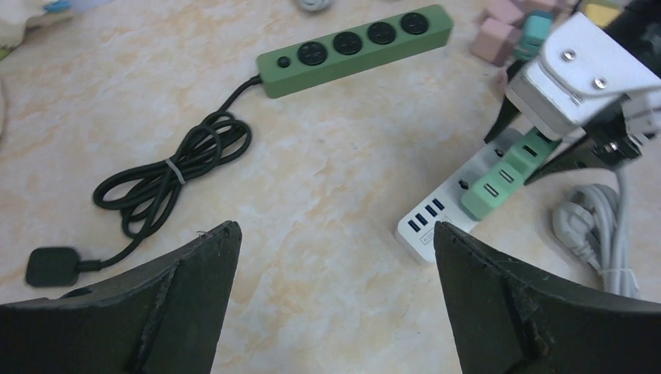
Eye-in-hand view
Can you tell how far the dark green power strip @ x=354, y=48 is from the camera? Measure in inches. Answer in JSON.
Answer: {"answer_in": 15.7}
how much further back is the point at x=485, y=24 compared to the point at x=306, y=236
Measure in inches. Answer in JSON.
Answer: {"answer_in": 2.5}
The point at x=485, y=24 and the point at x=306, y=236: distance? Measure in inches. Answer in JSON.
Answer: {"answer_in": 12.9}
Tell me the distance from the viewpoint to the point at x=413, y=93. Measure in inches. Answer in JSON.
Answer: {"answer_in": 16.1}
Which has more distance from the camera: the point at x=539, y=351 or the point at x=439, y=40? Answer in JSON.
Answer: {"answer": "point at x=439, y=40"}
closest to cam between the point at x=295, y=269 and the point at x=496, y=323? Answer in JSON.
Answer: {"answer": "point at x=496, y=323"}
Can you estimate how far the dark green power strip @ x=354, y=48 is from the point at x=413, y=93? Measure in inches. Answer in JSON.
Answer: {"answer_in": 3.5}
